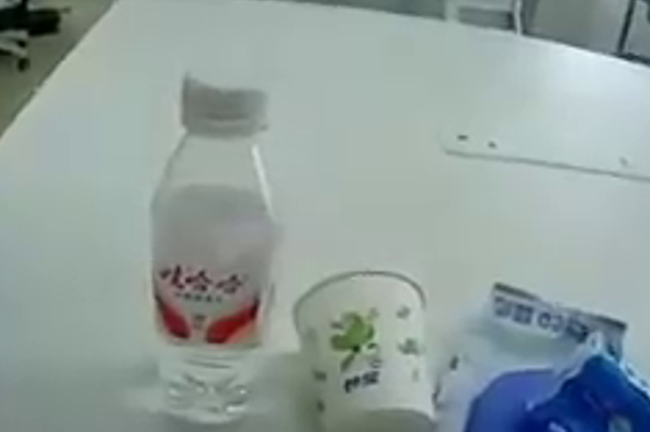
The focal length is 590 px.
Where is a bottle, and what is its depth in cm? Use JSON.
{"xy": [211, 203], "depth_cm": 21.4}
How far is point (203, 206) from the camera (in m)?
0.215
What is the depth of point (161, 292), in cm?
23.9
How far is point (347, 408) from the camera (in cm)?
25.2
